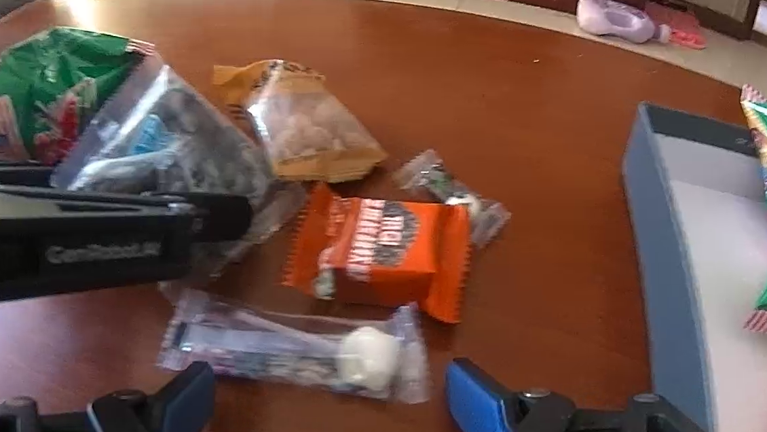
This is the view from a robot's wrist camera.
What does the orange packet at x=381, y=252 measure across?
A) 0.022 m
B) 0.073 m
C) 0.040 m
C
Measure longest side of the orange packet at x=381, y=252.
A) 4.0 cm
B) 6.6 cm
B
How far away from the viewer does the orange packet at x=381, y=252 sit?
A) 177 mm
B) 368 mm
A
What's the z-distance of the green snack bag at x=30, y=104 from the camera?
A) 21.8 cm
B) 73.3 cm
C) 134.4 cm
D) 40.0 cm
A
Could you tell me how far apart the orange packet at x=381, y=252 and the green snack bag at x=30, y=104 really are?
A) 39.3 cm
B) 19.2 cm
B
